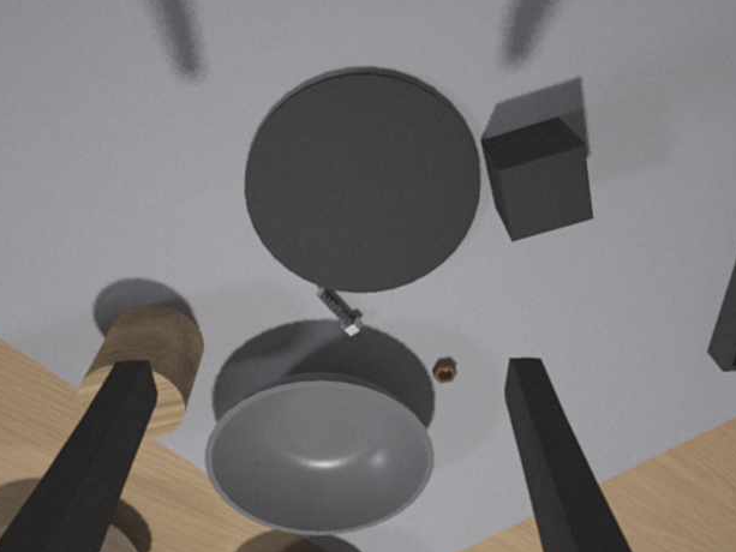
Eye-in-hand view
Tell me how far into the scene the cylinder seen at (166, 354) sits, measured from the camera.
9.0 inches.
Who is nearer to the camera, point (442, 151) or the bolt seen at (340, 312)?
Point (442, 151).
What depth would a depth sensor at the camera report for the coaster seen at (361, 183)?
8.6 inches.
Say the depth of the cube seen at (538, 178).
7.6 inches.
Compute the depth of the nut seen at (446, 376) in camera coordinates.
10.7 inches.
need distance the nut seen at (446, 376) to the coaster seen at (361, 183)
4.1 inches.
